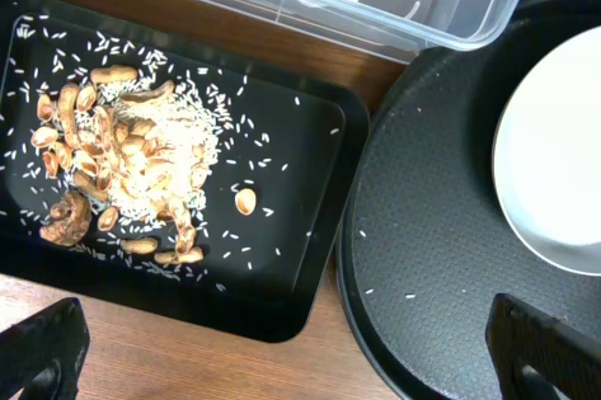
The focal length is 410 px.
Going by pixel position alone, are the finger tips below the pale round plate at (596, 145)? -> Yes.
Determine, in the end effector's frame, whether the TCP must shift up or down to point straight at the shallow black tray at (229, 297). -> It's down.
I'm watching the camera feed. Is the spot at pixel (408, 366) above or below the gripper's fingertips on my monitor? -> In the photo, the spot at pixel (408, 366) is below the gripper's fingertips.
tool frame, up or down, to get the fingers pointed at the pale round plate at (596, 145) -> It's down.
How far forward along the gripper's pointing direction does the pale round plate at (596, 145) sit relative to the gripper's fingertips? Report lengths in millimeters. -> It's 223 millimeters.
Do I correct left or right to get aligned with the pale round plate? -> Right.
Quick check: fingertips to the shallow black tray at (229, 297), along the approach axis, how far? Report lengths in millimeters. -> It's 180 millimeters.
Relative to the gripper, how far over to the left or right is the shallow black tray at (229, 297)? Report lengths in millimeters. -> 49 millimeters left, more or less.
